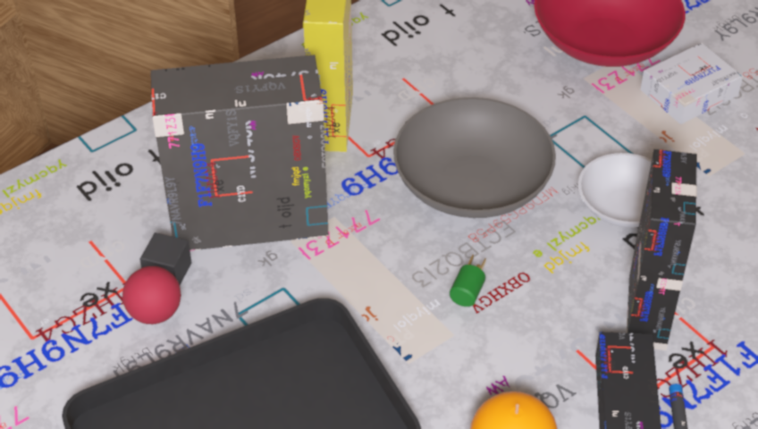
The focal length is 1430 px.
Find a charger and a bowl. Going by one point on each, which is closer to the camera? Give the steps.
Charger: at (467, 284), depth ≈ 135.3 cm
Bowl: at (474, 156), depth ≈ 150.0 cm
Comparison: 135.3 < 150.0
Closer to the camera: charger
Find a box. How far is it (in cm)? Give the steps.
Pixel: (691, 83)
Edges: (654, 101), (727, 64)
Size in the image = √((727 - 654)² + (101 - 64)²) = 82 px
Real size ≈ 9.0 cm
Distance = focal length · real size / size in the image = 1430 · 9.0 / 82 = 157.0 cm
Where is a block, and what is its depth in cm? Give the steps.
Pixel: (168, 255)
Edges: (146, 245), (189, 265)
Size in the image = √((189 - 146)² + (265 - 245)²) = 47 px
Real size ≈ 4.6 cm
Distance = focal length · real size / size in the image = 1430 · 4.6 / 47 = 140.0 cm
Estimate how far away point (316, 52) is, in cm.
141.0
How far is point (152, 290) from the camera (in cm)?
131.7
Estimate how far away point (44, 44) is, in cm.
242.2
